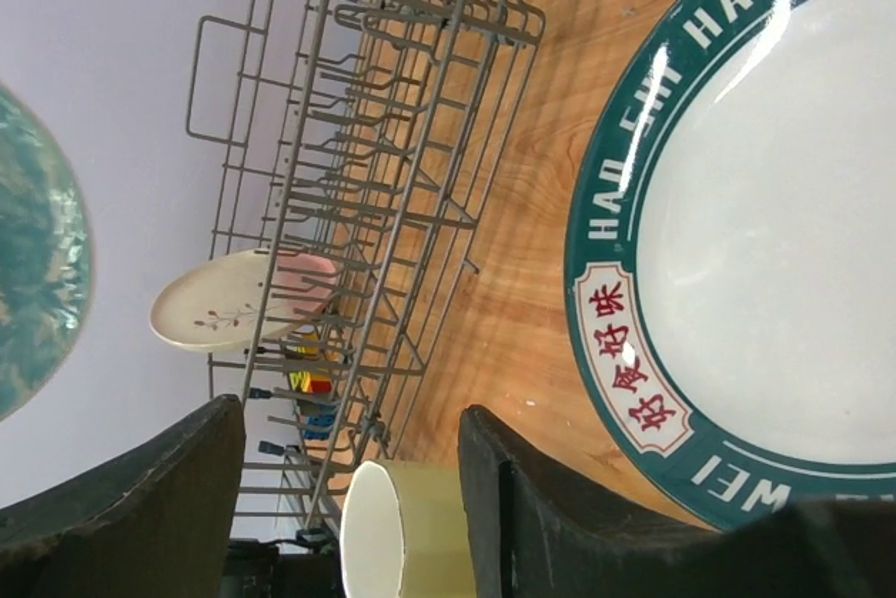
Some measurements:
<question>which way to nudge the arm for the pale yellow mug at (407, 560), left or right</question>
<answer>Right</answer>
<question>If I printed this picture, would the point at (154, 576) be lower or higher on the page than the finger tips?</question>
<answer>Lower</answer>
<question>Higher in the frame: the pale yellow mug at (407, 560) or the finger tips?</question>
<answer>The finger tips</answer>
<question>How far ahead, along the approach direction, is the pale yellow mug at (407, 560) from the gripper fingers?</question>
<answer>14mm</answer>
